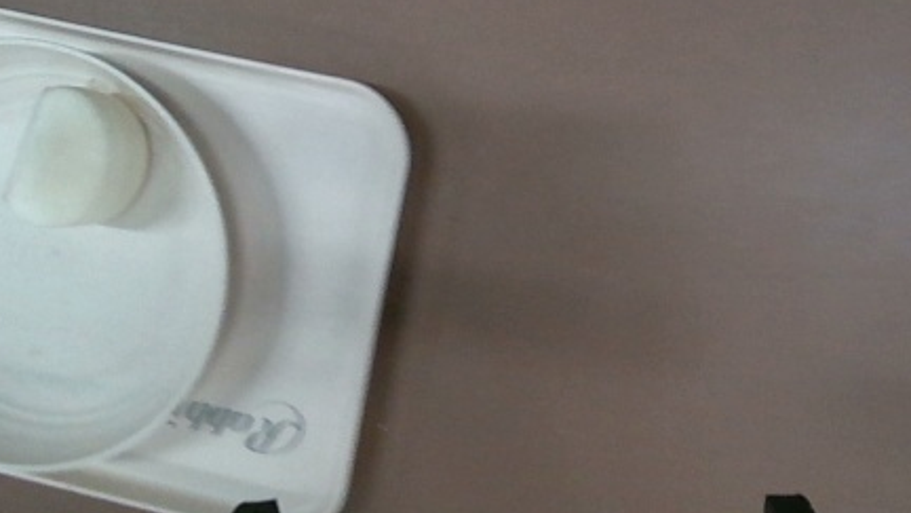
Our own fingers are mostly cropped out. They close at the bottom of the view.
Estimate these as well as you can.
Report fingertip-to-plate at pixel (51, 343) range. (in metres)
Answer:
0.340
